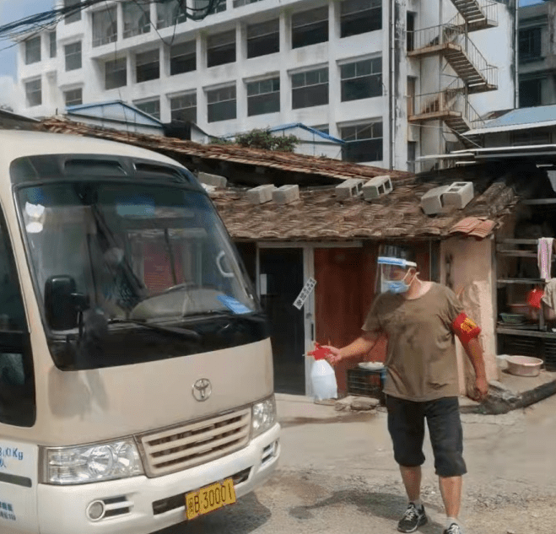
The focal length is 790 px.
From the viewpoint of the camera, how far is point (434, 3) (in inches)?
1335

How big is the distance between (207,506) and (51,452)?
40.3 inches

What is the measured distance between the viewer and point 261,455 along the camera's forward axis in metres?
5.13

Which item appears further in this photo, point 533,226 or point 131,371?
point 533,226

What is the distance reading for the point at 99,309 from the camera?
4.35m

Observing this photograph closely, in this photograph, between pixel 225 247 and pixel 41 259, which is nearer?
pixel 41 259

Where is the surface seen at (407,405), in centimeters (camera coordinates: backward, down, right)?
(-536, 93, 87)

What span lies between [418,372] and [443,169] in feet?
23.5

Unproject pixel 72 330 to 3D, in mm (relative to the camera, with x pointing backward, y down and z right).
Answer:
(-4207, 339, -1096)

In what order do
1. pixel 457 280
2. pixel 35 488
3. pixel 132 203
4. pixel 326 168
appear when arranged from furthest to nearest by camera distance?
1. pixel 326 168
2. pixel 457 280
3. pixel 132 203
4. pixel 35 488

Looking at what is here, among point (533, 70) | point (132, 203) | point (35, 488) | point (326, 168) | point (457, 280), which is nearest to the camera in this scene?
point (35, 488)

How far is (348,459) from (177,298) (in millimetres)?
3615

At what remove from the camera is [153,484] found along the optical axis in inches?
171

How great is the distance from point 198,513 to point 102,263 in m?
1.55

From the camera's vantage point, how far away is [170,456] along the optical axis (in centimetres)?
451

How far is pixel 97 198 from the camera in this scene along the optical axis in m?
4.70

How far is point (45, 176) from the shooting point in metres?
4.56

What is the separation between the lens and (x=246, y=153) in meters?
14.4

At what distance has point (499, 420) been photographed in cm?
919

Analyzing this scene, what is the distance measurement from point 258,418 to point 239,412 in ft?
0.83

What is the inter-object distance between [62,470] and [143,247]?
1.41 metres

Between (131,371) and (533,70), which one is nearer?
(131,371)

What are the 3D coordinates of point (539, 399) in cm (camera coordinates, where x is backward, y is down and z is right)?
(-990, 164, 324)
